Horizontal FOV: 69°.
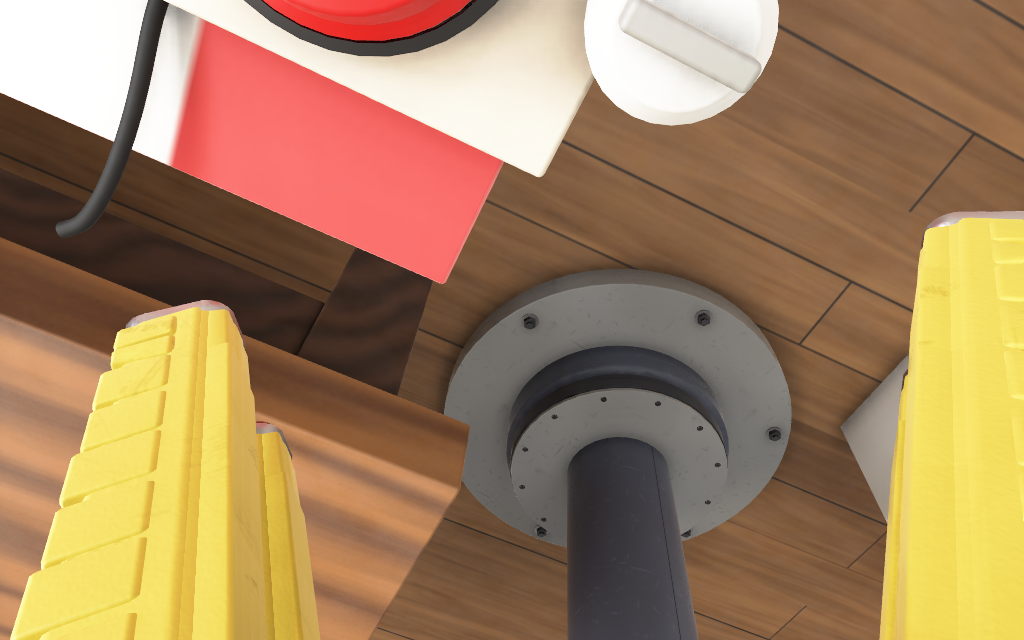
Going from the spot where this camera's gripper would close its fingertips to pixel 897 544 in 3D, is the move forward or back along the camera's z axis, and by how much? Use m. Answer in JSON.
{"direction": "back", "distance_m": 0.039}

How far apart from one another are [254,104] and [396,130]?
51 mm

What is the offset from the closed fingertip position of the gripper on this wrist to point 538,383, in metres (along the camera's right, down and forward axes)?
(0.028, 0.086, 0.948)

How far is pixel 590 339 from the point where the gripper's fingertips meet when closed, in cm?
94.4

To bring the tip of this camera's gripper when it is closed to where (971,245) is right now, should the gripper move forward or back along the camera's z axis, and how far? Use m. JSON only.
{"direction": "back", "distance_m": 0.032}

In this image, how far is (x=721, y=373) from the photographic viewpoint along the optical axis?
1102 mm

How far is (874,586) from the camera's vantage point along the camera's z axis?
4.548 ft

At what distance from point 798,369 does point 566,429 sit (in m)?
0.382

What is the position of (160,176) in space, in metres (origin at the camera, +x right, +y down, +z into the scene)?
(-0.490, -0.200, 1.041)

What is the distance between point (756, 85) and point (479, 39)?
80.7 cm

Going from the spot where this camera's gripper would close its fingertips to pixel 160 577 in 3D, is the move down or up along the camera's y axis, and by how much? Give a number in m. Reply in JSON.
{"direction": "down", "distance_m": 0.022}

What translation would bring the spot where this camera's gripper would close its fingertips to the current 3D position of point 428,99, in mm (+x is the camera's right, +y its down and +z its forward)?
(-36, -73, 79)

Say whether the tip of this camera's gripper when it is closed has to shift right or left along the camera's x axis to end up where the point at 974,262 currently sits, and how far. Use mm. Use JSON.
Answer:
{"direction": "right", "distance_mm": 57}

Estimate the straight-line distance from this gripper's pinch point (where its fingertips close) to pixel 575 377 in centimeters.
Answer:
91.6

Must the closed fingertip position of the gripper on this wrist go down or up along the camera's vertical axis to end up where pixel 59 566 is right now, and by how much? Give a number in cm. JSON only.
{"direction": "down", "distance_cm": 2.1}

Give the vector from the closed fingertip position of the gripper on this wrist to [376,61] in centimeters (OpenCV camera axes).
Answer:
(-5.1, -8.3, 7.4)

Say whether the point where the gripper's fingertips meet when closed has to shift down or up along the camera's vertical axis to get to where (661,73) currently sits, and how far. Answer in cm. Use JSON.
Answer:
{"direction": "up", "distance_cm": 6.8}

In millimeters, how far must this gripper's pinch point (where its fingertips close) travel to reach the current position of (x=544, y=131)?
105

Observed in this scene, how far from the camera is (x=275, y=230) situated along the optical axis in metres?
1.074

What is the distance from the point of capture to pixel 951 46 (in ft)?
2.926
